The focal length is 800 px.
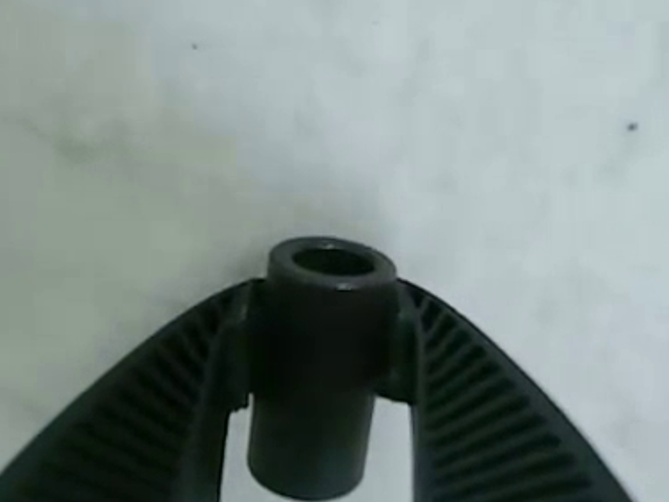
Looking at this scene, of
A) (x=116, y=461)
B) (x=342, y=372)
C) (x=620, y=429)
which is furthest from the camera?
(x=620, y=429)

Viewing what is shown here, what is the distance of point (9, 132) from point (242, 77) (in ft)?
0.117

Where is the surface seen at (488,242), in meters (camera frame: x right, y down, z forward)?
(0.024, -0.001, 0.126)

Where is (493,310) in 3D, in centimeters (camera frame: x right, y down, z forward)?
(2.6, 1.0, 12.9)

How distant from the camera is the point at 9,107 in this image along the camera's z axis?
11.8 centimetres

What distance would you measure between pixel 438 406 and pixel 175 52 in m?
0.062

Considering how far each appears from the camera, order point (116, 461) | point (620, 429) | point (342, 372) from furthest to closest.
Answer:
1. point (620, 429)
2. point (342, 372)
3. point (116, 461)

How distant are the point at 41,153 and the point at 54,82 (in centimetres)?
1.1

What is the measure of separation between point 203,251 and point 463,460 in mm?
55

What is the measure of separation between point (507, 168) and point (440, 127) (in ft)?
0.041

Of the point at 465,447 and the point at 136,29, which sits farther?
the point at 136,29

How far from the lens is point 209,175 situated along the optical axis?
4.78 inches

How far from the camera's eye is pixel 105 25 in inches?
4.49

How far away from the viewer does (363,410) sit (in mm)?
116

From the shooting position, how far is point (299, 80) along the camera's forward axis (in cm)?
11.7

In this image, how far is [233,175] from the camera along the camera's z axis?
121 millimetres

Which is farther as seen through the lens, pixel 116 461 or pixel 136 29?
pixel 136 29

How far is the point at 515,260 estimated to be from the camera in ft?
0.417

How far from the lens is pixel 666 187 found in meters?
0.124

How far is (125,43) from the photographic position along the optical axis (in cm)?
11.5

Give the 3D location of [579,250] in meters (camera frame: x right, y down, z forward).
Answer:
(0.039, 0.000, 0.127)

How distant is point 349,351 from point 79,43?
0.059 metres

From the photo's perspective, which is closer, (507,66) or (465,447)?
(465,447)
